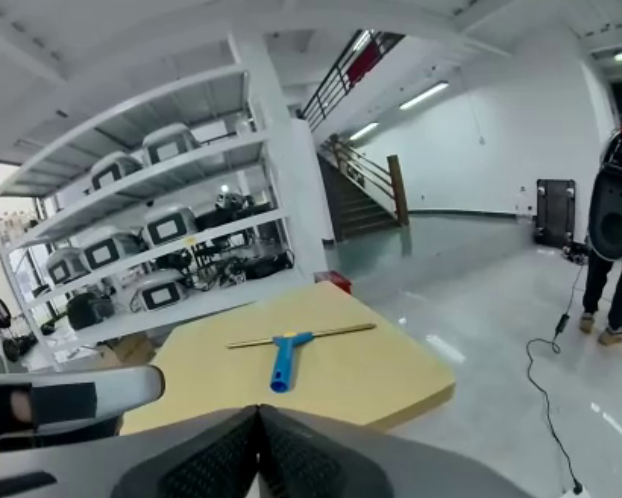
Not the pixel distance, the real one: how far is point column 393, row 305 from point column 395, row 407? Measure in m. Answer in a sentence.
A string stretched from point column 393, row 305 to point column 395, row 407 would measure 1.966 m.

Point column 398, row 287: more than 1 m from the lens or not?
yes

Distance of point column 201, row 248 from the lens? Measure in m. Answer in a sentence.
Point column 201, row 248 appears at a camera distance of 4.256 m.

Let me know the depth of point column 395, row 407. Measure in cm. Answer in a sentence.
The camera is separated from point column 395, row 407 by 26.8 cm.

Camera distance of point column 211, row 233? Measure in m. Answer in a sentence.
From the lens, point column 211, row 233 is about 1.156 m away.

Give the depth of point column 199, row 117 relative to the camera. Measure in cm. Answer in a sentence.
Measured from the camera, point column 199, row 117 is 150.7 cm away.

